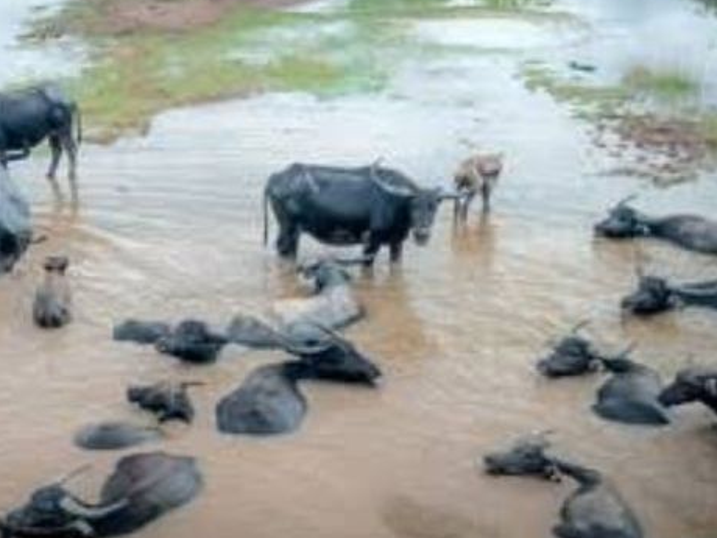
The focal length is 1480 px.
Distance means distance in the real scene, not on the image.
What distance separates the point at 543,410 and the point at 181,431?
269 cm

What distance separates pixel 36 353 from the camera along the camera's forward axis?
39.8ft

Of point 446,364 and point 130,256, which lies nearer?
point 446,364

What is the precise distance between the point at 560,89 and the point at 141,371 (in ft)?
32.3

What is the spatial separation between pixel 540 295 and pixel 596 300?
0.50 m

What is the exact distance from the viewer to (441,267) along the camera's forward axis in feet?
45.8

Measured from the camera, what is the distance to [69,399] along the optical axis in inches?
444

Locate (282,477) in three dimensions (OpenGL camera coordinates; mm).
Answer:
(-517, -1429, -10090)

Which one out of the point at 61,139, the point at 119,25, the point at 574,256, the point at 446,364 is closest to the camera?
the point at 446,364

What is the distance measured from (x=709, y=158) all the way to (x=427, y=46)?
6.42m

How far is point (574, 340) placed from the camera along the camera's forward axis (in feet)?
37.6

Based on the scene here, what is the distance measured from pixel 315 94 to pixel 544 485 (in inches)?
413

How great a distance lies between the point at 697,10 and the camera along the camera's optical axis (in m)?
25.9

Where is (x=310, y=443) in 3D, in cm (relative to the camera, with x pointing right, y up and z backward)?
(-34, -125, -1060)

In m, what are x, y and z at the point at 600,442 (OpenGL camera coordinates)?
(1.74, -1.24, -10.59)

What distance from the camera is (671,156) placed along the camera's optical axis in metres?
17.1

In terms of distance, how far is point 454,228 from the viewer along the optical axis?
14824 millimetres

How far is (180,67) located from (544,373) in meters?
11.1

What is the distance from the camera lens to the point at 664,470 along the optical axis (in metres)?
10.2

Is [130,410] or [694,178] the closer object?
[130,410]

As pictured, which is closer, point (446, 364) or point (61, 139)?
point (446, 364)

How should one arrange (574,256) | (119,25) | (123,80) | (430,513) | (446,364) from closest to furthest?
(430,513)
(446,364)
(574,256)
(123,80)
(119,25)

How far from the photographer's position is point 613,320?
1263cm
